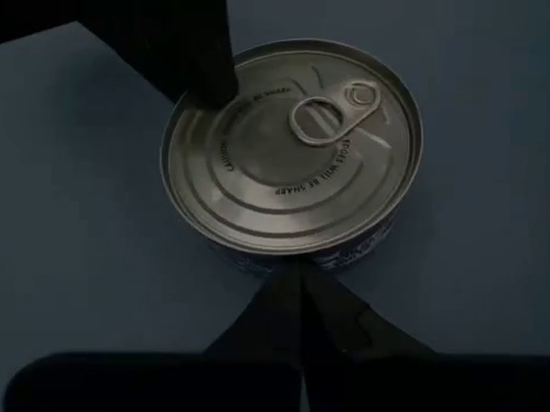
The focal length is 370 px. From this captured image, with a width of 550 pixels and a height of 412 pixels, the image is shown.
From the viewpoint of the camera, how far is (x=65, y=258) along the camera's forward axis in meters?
0.153

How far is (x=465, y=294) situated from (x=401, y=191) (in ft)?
0.150

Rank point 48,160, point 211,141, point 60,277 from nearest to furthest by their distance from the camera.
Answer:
1. point 211,141
2. point 60,277
3. point 48,160

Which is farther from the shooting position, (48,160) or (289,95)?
(48,160)

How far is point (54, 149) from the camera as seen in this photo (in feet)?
0.597

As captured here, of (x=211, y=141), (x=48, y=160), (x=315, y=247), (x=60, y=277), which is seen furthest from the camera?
(x=48, y=160)

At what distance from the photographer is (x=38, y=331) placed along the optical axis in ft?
0.459

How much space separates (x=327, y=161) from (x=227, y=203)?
0.033 metres

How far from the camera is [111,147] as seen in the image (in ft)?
0.581

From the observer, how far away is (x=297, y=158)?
0.117 meters

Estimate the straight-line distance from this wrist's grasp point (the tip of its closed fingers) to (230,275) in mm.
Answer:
38

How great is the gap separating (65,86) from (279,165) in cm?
15.6

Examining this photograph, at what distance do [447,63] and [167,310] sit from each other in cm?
16.0

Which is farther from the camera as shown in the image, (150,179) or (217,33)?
(150,179)

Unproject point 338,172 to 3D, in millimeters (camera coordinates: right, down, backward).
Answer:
(19, -10, -113)

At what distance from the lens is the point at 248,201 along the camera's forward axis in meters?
0.113

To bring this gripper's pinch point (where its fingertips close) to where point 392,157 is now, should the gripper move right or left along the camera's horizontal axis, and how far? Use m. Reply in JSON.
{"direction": "right", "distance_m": 0.031}

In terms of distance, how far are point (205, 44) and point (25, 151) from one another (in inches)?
4.91

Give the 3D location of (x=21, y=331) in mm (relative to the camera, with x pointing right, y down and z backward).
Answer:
(-100, 50, -141)

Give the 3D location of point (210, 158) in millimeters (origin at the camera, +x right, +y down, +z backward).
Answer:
(-21, -16, -122)

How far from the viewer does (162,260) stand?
5.77 inches

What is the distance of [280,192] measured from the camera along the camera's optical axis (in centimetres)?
11.3

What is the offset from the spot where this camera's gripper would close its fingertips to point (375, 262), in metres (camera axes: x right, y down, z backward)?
(0.031, 0.001, -0.026)

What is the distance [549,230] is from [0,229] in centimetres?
22.3

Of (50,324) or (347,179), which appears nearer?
(347,179)

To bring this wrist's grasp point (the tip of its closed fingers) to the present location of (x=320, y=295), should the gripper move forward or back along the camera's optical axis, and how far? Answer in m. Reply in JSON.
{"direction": "back", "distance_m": 0.031}

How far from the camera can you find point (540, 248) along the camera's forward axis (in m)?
0.130
